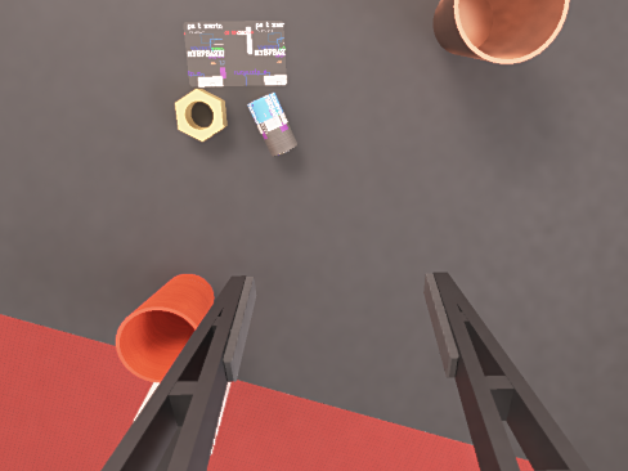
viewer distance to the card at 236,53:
0.398 m
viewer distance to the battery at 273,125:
0.394 m
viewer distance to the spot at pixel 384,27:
0.392 m
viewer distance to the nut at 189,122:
0.404 m
